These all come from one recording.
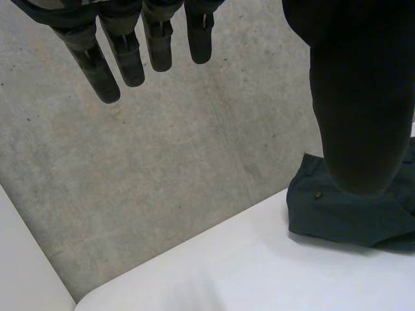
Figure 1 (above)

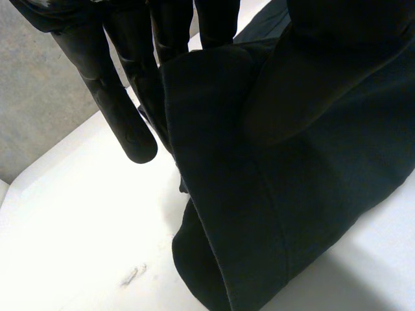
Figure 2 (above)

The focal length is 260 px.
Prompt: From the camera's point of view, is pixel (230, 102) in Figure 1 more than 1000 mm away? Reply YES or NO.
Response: NO

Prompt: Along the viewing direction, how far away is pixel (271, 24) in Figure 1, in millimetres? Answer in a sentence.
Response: It's 720 mm away.

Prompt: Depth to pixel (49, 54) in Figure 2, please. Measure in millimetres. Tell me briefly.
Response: Somewhere near 593 mm.

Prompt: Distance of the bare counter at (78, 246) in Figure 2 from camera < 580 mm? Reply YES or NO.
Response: YES

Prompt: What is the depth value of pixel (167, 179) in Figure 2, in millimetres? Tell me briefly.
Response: Somewhere near 288 mm.

